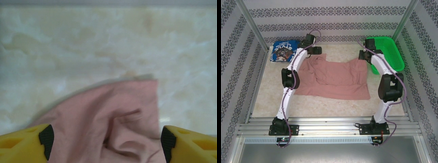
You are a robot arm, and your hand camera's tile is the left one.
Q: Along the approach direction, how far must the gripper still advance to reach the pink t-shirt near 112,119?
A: 2.6 inches ahead.
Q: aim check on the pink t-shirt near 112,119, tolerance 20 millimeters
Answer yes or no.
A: No.
